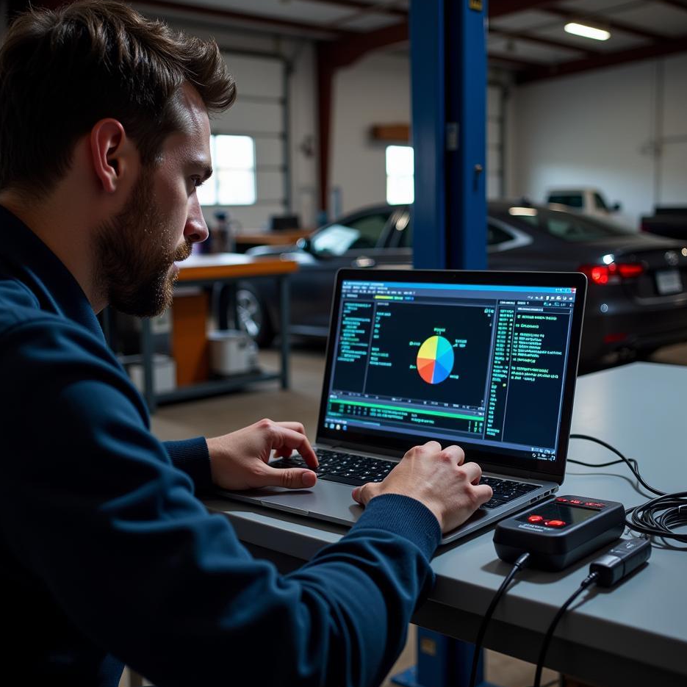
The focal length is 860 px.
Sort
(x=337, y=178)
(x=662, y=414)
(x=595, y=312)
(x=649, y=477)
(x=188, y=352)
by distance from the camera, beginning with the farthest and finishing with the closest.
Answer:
(x=337, y=178), (x=188, y=352), (x=595, y=312), (x=662, y=414), (x=649, y=477)

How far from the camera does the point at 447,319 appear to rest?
135cm

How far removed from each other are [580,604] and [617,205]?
15.2m

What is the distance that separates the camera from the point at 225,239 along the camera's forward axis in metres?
6.82

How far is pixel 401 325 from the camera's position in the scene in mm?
1403

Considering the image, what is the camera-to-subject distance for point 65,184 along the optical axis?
34.9 inches

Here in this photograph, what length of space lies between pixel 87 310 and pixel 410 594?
0.45m

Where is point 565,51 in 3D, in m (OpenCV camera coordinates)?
(3.83, -5.04, 14.92)

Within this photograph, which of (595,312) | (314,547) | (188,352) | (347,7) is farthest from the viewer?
(347,7)

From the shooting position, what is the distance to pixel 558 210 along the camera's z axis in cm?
598

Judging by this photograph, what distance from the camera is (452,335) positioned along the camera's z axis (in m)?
1.34

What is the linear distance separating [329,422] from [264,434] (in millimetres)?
199

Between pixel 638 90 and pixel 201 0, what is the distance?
25.9 feet

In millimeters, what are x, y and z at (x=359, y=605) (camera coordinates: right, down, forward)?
(15, 239, 781)

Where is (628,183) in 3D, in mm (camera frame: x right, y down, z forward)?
(5032, -2827, 15234)

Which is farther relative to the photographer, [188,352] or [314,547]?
[188,352]

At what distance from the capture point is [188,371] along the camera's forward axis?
5.93 m

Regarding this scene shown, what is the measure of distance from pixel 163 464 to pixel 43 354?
13 centimetres

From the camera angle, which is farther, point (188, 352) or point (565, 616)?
point (188, 352)

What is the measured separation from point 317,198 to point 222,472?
12.6 meters

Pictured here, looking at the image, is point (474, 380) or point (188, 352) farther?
point (188, 352)

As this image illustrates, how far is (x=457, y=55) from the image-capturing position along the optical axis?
2322 millimetres

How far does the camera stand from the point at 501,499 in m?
1.15
